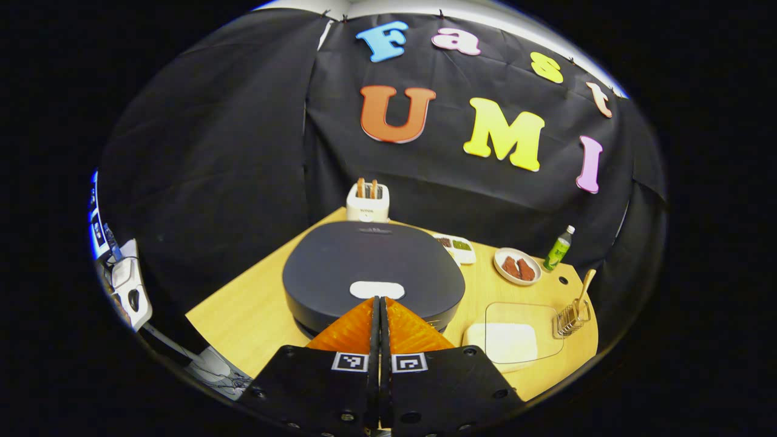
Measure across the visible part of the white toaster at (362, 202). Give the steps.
Physical span ~ 13.4 cm
Edges: (347, 202), (388, 203)
Apparent span = sqrt((388 - 347)**2 + (203 - 202)**2) = 41 px
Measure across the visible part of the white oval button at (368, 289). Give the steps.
Physical span ~ 6.8 cm
Edges: (349, 289), (405, 291)
Apparent span = sqrt((405 - 349)**2 + (291 - 289)**2) = 56 px
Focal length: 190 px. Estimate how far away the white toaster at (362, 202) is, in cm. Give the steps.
Distance from the camera = focal length * physical span / apparent span = 190 * 13.4 / 41 = 62.1 cm
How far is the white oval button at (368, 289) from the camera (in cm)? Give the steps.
Distance from the camera = focal length * physical span / apparent span = 190 * 6.8 / 56 = 23.1 cm
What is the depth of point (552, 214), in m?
0.67
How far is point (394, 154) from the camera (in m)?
0.80
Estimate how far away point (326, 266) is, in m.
0.25
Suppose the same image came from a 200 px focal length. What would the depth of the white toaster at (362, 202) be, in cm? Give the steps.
Distance from the camera = focal length * physical span / apparent span = 200 * 13.4 / 41 = 65.4 cm
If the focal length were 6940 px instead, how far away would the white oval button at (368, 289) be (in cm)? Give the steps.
Distance from the camera = focal length * physical span / apparent span = 6940 * 6.8 / 56 = 842.7 cm
